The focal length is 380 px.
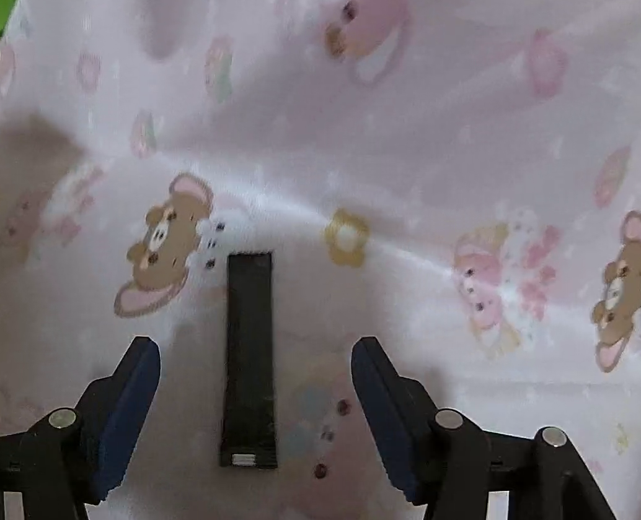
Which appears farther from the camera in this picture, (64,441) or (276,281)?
(276,281)

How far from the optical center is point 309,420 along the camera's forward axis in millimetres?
141

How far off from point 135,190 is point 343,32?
148 millimetres

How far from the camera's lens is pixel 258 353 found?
0.511 feet

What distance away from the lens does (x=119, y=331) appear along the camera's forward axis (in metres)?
0.149

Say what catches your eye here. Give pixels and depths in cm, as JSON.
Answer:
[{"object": "thin black strip", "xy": [251, 354], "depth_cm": 15.5}]

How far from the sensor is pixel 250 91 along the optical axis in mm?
166

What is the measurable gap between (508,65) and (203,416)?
0.584 feet

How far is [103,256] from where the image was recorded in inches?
6.75

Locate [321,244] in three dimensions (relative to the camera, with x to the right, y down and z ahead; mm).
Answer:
(1, -8, 198)

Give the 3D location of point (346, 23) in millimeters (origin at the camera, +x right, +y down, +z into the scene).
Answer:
(14, -90, 127)

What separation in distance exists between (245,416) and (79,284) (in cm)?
10.4

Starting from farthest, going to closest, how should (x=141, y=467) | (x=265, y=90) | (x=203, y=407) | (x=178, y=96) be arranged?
(x=178, y=96), (x=265, y=90), (x=203, y=407), (x=141, y=467)

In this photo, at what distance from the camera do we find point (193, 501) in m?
0.112

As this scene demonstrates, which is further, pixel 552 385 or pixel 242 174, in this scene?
pixel 242 174

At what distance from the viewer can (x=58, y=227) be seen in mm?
177

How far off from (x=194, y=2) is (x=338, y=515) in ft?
0.789

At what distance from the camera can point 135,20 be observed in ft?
0.574
